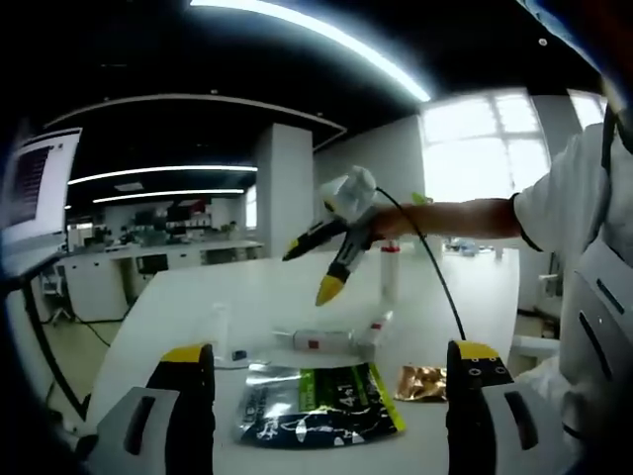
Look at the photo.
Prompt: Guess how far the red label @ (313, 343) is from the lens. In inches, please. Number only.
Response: 10.7

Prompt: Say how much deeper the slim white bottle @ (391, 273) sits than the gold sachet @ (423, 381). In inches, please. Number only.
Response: 10.4

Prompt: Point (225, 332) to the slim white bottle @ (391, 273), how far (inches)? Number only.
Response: 14.0

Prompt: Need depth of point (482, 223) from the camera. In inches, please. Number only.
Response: 10.6

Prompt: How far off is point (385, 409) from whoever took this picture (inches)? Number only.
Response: 5.9

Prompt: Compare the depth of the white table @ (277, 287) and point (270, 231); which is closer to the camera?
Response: white table @ (277, 287)

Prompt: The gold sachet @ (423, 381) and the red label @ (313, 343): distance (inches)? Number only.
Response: 6.2

